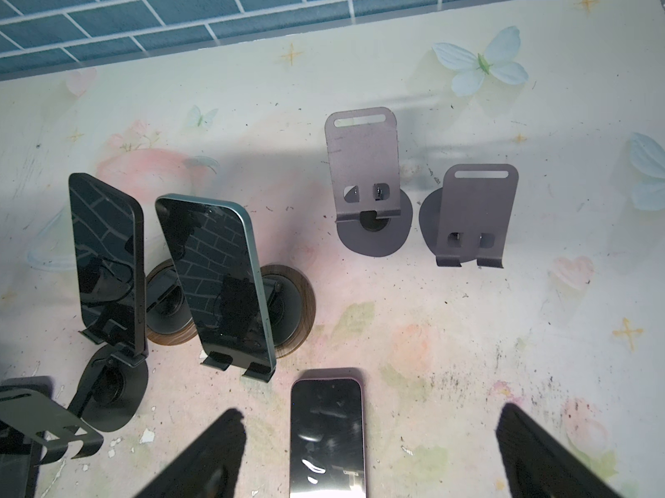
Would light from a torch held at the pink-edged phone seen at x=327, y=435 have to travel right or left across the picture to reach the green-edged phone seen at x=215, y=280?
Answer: left
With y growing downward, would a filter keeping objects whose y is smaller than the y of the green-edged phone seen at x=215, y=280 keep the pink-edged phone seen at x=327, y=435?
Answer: no
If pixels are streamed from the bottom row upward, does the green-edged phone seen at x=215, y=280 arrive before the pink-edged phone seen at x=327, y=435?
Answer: no
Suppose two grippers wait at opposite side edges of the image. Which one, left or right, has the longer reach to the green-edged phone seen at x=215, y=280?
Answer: right
